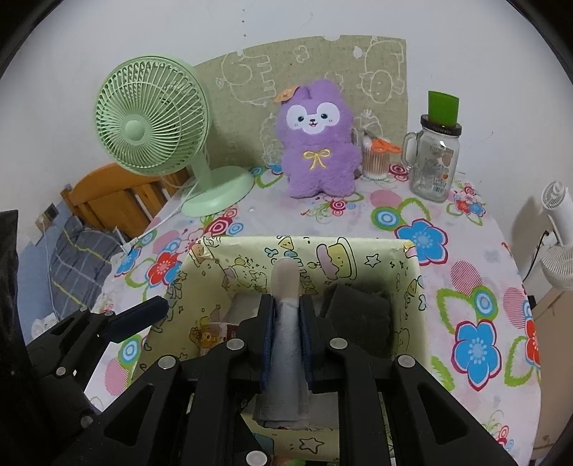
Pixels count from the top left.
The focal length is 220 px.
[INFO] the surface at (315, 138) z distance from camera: 0.32 m
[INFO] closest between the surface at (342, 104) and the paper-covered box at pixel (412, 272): the paper-covered box at pixel (412, 272)
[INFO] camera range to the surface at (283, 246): 0.18 m
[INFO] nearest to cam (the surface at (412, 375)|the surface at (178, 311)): the surface at (412, 375)
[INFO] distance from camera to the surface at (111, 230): 0.83 m
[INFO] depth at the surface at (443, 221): 0.28 m
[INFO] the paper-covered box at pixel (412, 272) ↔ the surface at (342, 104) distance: 0.32 m
